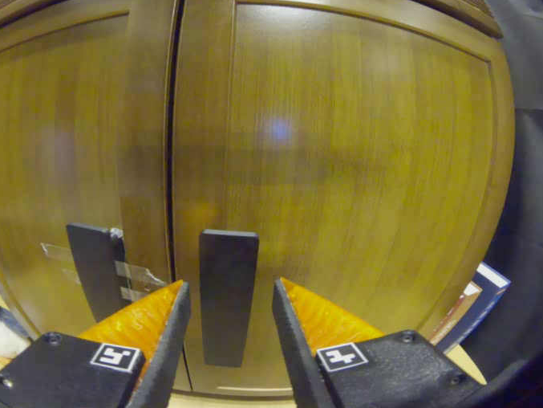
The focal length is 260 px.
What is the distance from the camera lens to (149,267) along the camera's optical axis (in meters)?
0.161

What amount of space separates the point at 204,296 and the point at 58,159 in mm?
144

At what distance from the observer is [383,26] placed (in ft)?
0.383

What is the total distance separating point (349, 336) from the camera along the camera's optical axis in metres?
0.091

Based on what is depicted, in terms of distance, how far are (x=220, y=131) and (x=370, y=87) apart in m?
0.095

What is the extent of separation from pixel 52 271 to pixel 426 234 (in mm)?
319

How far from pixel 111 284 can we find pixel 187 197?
0.079m

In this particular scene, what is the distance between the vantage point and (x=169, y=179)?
0.470ft

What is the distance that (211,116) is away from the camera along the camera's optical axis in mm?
131

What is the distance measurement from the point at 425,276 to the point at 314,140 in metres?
0.169

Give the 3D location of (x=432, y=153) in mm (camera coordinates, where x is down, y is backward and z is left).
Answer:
(-35, -151, -114)

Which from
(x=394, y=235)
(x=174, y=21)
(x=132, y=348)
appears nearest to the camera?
(x=132, y=348)

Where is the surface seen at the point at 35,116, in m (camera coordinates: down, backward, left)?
(-0.068, -0.114, 0.164)

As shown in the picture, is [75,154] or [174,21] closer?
[174,21]

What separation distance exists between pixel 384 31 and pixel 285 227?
0.159 metres

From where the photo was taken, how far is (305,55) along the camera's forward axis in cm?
12.3

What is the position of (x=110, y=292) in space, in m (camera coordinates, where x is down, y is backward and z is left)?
(0.067, -0.130, 0.097)

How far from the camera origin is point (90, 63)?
108 millimetres

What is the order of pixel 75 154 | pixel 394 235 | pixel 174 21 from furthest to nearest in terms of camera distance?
pixel 394 235, pixel 75 154, pixel 174 21

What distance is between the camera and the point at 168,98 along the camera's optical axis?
124 millimetres

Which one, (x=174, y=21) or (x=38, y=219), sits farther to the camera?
(x=38, y=219)

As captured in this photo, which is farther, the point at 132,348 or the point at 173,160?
the point at 173,160

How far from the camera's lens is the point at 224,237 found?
0.426 ft
